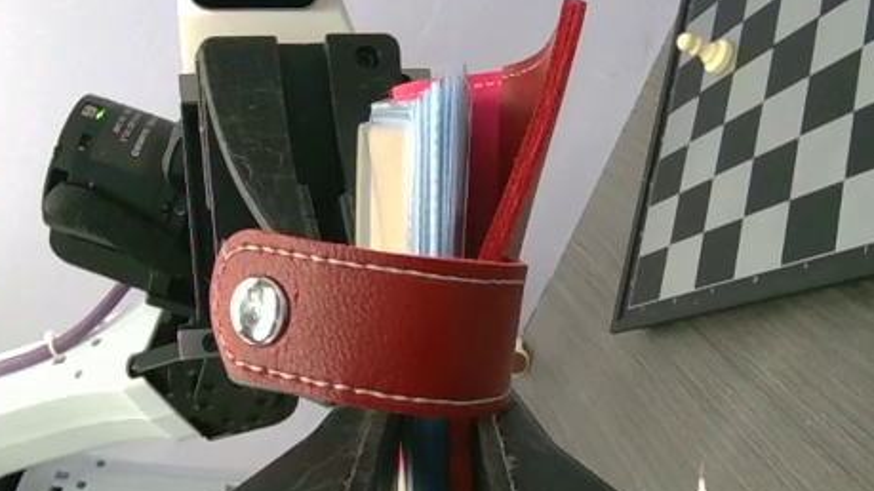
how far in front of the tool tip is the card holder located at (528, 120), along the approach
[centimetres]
2.0cm ahead.
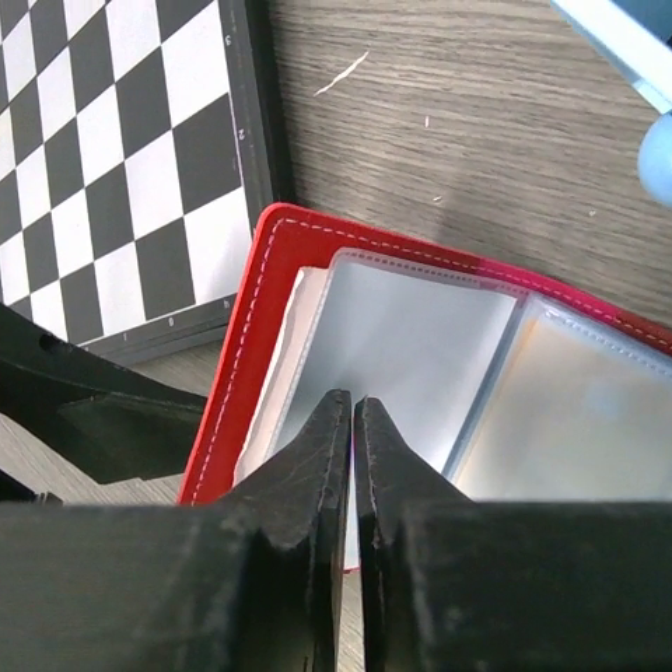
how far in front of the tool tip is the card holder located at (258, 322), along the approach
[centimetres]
0.7cm ahead.
